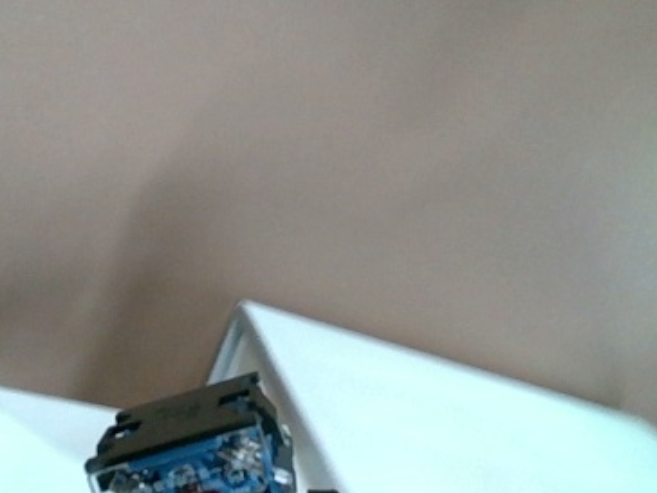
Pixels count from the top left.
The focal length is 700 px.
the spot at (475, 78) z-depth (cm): 44.7
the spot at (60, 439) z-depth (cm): 25.8
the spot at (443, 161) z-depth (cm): 46.0
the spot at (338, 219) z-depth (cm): 45.0
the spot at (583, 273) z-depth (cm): 52.7
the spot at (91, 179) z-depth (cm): 39.4
